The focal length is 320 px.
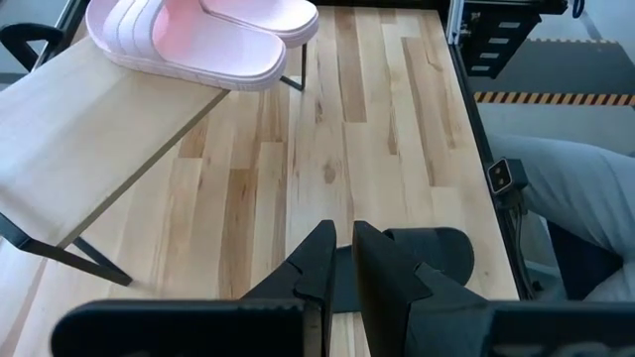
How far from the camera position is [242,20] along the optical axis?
1.264ft

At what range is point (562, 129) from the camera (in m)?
1.66

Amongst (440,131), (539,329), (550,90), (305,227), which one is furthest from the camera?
(550,90)

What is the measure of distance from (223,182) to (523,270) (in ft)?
1.47

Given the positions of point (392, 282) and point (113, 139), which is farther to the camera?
point (113, 139)

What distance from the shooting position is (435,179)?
1.668 feet

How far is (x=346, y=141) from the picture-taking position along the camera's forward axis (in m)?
0.53

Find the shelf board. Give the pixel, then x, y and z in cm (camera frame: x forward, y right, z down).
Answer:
[94, 129], at (34.1, -24.1, -5.6)

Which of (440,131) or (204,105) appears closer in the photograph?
(204,105)

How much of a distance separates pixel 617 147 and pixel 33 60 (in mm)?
2304

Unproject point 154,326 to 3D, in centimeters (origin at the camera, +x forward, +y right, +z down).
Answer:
(3.5, -1.8, 1.6)

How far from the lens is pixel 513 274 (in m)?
0.45

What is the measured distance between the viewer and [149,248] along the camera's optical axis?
43.3 centimetres

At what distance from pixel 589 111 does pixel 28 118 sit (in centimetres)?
227.8

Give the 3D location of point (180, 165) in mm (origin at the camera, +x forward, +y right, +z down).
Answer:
(493, -215, -25)

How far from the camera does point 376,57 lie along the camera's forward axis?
0.63 metres

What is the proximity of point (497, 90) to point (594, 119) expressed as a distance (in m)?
0.56

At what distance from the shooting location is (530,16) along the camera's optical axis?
0.71 meters
